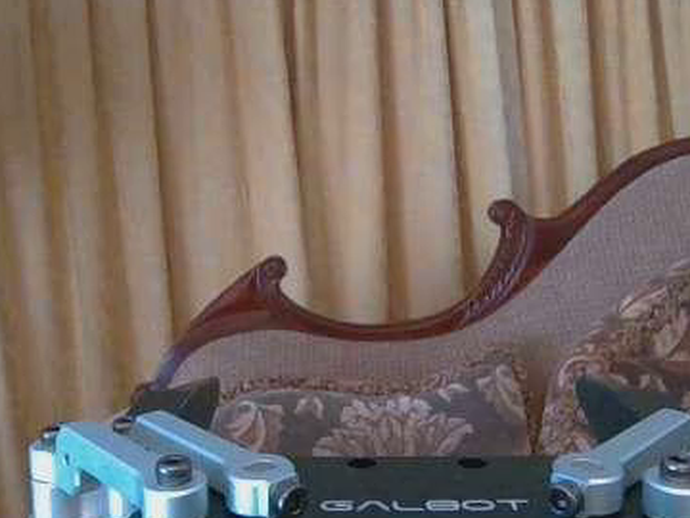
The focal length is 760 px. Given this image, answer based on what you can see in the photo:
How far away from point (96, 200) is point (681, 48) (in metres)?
1.86

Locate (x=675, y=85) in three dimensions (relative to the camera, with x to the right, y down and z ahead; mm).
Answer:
(1054, -553, 2351)

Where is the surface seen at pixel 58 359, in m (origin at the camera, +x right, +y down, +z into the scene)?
(-0.848, 0.296, 2.273)

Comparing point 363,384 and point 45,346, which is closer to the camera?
point 363,384

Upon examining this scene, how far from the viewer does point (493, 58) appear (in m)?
2.23

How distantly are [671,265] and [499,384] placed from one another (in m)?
0.48

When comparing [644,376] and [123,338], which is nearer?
[644,376]

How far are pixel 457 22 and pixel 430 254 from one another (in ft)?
2.31

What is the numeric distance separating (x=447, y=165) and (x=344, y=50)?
1.521 ft

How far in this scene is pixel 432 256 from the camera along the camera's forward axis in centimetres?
230.6

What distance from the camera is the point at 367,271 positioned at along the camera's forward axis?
7.565ft

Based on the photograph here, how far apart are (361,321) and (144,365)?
660 mm

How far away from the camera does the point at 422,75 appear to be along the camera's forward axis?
7.354ft

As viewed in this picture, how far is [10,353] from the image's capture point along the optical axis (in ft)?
7.26

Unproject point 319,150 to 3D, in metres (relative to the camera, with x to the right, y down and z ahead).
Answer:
(-0.077, -0.328, 2.269)

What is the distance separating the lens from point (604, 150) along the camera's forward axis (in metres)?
2.35

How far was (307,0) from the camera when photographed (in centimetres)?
220.4

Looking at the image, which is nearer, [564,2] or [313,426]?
[313,426]

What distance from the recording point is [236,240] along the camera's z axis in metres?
2.28

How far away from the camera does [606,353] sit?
155.2cm

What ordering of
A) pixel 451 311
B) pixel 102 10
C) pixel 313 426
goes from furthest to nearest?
pixel 102 10, pixel 451 311, pixel 313 426

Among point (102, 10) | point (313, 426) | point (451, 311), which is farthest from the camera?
point (102, 10)

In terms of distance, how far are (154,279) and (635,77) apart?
161.3 cm
